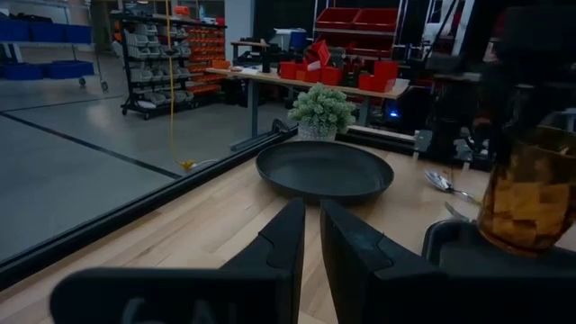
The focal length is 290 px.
* **distance from the spot at pixel x=393, y=111 to the spot at pixel x=236, y=29 (m):** 3.38
* **distance from the spot at pixel x=472, y=152 to the spot at pixel x=367, y=89 (m):** 1.70
* **distance from the spot at pixel x=200, y=150 to the spot at pixel x=242, y=176 (m):** 2.57
* **closer: the spot at pixel x=236, y=29 or the spot at pixel x=39, y=148:** spot at pixel x=39, y=148
* **the spot at pixel x=393, y=111 depth (m):** 2.81
* **the spot at pixel x=367, y=89/the spot at pixel x=200, y=150 farther from lens:** spot at pixel x=200, y=150
